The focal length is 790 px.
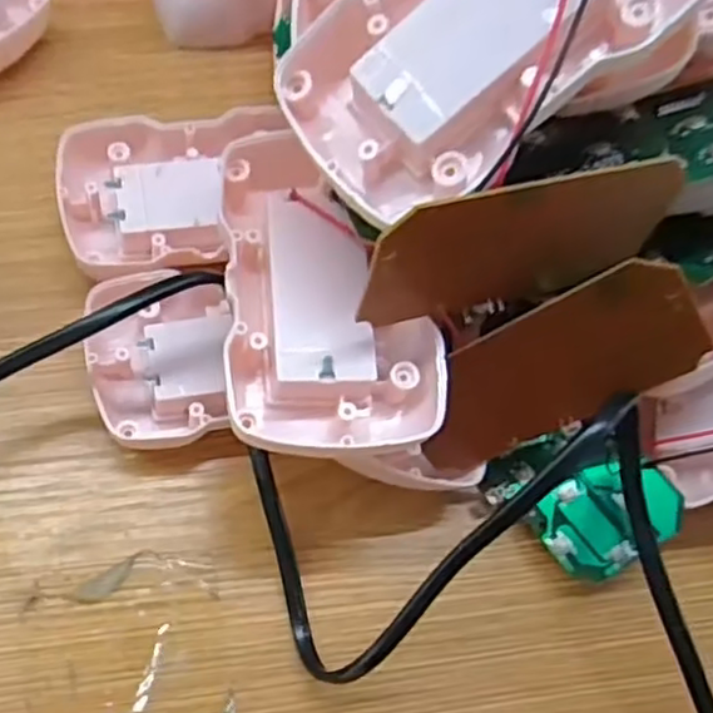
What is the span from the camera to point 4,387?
0.775 ft

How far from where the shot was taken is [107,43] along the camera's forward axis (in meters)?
0.305

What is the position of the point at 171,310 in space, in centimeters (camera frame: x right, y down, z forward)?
(-6.1, -1.3, 25.2)

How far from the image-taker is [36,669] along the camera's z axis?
19.8 centimetres

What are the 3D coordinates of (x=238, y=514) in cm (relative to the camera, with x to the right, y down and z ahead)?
(-3.6, 4.8, 23.2)

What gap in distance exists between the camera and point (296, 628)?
219mm

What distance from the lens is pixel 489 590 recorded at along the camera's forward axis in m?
0.239

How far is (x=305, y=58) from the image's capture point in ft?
0.662

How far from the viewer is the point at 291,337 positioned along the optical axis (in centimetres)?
20.3

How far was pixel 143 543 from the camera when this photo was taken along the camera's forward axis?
0.728 feet

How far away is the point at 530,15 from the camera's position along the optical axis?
196 mm

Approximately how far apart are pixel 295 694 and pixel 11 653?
8.2 centimetres

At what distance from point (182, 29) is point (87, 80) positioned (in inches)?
1.53

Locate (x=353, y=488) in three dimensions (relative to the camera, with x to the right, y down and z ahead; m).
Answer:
(-0.002, 0.042, 0.244)
